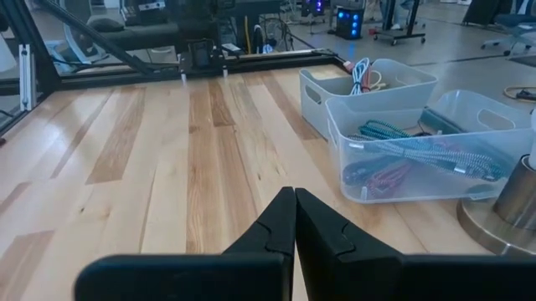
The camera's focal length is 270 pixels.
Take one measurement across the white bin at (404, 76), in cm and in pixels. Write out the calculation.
Physical span ≈ 20.8 cm
Opposite edges: (301, 105), (433, 88)
Apparent span = sqrt((433 - 301)^2 + (105 - 88)^2) = 133 px
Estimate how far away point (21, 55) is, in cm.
57.1
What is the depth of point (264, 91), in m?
0.614
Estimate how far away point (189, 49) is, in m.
0.689
